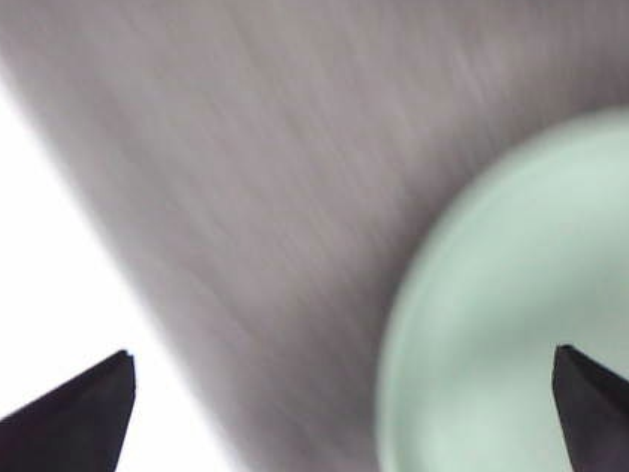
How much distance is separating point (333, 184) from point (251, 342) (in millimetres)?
63

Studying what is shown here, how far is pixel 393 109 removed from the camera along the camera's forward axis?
240mm

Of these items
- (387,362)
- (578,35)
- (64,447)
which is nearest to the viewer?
(64,447)

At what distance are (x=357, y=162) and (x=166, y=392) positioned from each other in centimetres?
10.5

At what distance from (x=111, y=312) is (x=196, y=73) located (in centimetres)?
8.8

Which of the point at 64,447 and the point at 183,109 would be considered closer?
the point at 64,447

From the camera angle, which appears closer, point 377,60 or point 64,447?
point 64,447

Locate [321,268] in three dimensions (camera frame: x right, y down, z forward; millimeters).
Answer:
(3, 11, 242)

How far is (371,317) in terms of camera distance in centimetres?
24.5

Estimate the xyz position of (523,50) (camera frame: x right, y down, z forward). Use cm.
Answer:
(7.6, -6.8, 24.2)

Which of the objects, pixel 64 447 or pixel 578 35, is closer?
pixel 64 447

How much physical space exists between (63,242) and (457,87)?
0.486 ft

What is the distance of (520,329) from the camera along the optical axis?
244 mm

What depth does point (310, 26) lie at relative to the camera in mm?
236

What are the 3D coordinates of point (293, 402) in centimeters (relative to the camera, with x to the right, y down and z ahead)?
(-0.7, 6.0, 24.5)

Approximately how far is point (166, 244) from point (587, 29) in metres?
0.171

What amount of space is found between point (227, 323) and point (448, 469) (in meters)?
0.095

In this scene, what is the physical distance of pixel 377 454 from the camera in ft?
0.816

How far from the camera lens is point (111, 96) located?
0.762 ft

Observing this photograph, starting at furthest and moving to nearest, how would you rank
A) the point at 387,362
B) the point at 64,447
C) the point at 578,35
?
the point at 578,35 > the point at 387,362 > the point at 64,447

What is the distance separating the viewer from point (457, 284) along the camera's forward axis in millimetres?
235

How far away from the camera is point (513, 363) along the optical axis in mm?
245

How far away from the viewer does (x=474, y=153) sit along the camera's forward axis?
24.3 cm
